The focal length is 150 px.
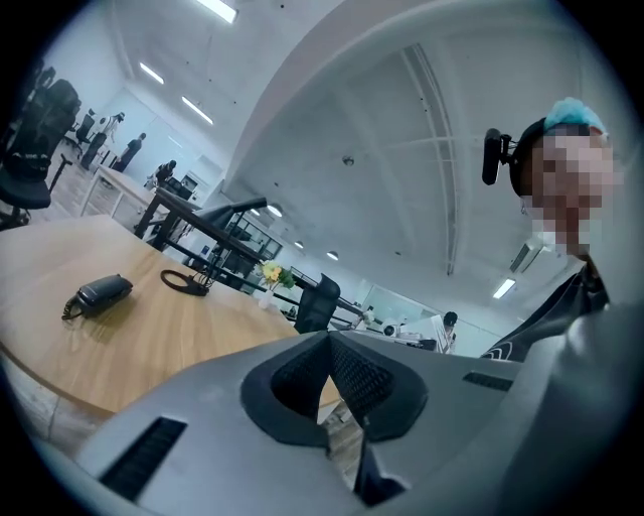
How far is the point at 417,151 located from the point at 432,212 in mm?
1330

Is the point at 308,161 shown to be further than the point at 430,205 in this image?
Yes

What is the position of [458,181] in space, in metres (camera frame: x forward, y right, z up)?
(1.748, 2.067, 1.168)

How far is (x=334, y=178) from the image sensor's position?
10.636 feet

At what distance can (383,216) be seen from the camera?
3563 millimetres

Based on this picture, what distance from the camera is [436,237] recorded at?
10.391 feet

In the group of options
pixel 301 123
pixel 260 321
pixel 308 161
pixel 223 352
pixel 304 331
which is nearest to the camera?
pixel 223 352

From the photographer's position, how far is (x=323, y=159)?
288.1 cm

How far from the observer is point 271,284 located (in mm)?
891

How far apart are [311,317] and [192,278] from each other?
911mm

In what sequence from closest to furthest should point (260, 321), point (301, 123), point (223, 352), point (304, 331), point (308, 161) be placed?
point (223, 352) → point (260, 321) → point (304, 331) → point (301, 123) → point (308, 161)

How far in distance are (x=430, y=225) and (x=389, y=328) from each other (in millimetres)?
3677

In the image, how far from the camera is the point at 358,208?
3.75 metres

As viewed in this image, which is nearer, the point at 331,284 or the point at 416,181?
the point at 331,284

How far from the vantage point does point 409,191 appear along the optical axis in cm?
259.0

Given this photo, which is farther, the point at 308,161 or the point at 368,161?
the point at 308,161

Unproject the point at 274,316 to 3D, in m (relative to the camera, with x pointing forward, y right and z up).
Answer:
(0.862, -0.302, -0.359)

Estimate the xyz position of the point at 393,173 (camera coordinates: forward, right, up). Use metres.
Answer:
(2.436, 1.274, 1.532)

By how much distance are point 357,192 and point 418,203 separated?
1344 millimetres

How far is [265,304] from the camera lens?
0.90 metres

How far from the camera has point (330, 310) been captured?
4.657ft

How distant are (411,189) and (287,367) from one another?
326.4 centimetres

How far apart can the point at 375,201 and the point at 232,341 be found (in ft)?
11.68
